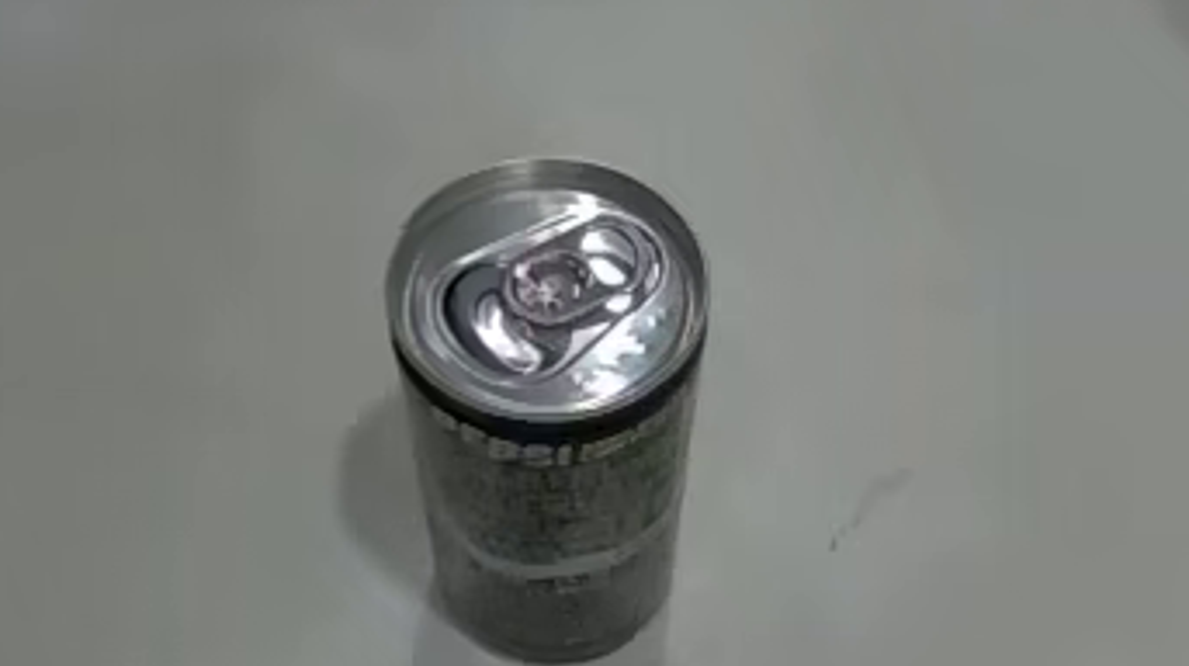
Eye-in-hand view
The can measures 47 millimetres across.
Measured from the camera, the can is 211 millimetres away.
